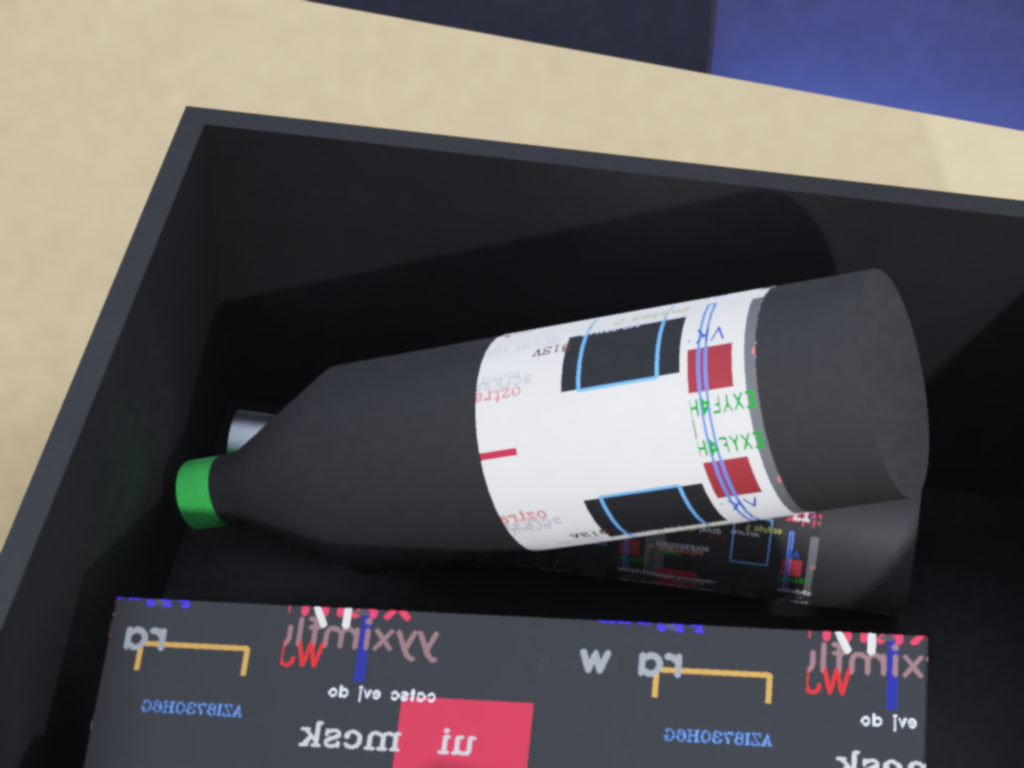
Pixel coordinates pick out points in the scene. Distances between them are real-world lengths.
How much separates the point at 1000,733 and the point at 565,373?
256 millimetres

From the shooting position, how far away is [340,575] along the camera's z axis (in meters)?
1.08

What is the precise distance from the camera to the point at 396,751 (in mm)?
867

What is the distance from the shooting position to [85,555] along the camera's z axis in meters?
0.94

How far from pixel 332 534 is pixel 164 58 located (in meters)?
0.47

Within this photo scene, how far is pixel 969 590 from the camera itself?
1.08m

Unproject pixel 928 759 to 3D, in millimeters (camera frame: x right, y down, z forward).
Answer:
(174, 157, 1016)

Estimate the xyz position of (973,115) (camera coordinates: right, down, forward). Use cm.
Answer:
(47.6, -27.7, 250.9)

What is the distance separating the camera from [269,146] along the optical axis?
1047mm

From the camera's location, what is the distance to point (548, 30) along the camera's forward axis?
253.8cm

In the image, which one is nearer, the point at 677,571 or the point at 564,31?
the point at 677,571

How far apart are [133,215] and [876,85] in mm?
1424

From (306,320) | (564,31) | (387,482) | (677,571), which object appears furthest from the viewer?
(564,31)

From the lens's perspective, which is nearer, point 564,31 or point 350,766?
point 350,766

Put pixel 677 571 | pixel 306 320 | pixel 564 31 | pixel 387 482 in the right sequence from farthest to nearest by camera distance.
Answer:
pixel 564 31
pixel 306 320
pixel 677 571
pixel 387 482

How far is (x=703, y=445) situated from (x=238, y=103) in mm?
506

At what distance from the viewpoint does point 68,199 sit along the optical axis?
126.8 centimetres

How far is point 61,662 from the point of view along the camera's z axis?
92.5cm

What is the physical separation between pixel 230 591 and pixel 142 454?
9.7 centimetres

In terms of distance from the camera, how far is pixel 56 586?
90.5 cm

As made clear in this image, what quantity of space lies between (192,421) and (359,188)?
13.2 cm

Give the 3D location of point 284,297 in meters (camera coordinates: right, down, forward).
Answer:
(-0.104, -0.039, 1.108)
